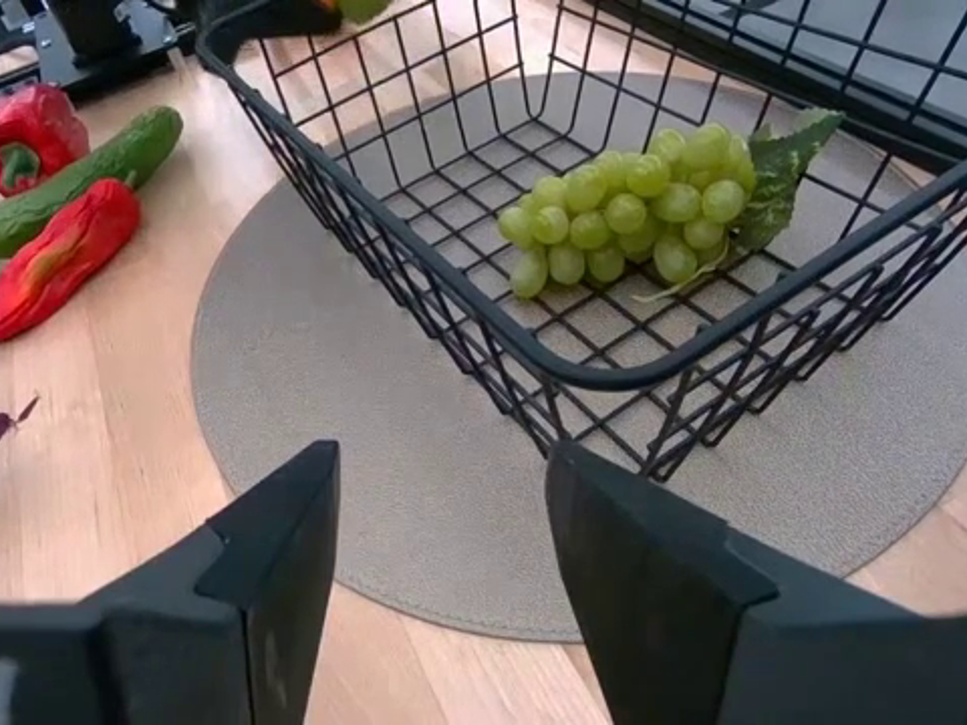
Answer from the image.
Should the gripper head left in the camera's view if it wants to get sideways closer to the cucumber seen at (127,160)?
yes

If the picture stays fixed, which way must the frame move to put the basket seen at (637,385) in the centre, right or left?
right

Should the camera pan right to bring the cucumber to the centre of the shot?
no

